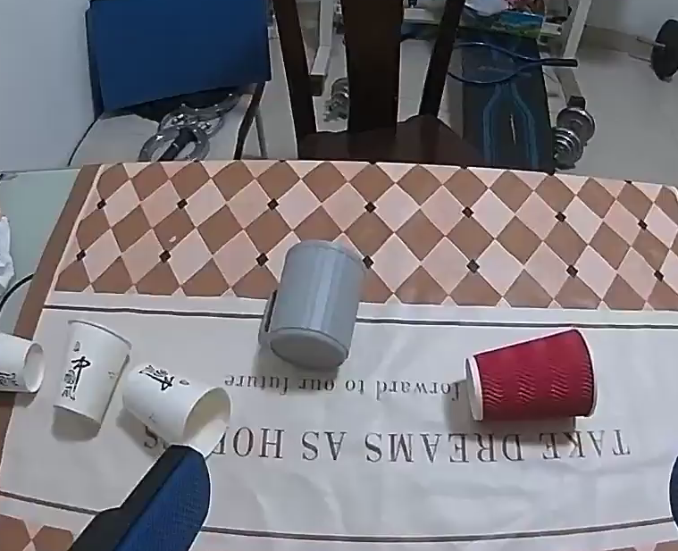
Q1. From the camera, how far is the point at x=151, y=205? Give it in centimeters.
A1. approx. 68.6 cm

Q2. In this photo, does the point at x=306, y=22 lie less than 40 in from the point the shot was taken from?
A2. no

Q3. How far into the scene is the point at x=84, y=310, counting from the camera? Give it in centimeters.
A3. approx. 59.8 cm

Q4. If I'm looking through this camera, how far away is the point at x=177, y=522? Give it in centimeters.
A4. approx. 10.0 cm

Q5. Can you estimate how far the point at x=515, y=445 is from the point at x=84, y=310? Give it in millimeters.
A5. approx. 496 mm

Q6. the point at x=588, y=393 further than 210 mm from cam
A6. yes

